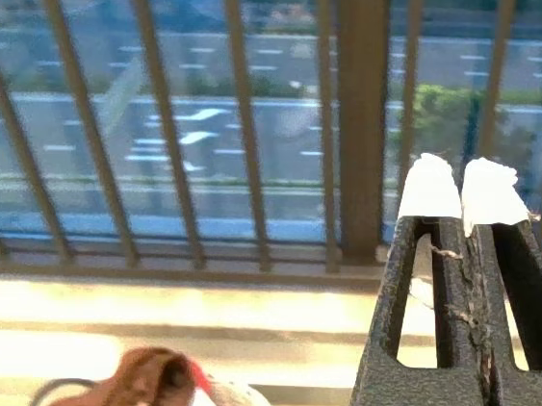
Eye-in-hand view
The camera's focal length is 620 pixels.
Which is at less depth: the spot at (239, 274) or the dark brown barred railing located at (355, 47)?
the dark brown barred railing located at (355, 47)
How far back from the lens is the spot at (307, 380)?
4.3 ft
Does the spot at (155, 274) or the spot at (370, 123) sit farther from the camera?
the spot at (155, 274)
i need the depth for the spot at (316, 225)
3.9 ft
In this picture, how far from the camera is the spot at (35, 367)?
4.6 ft
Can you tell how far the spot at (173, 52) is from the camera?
3.2 ft
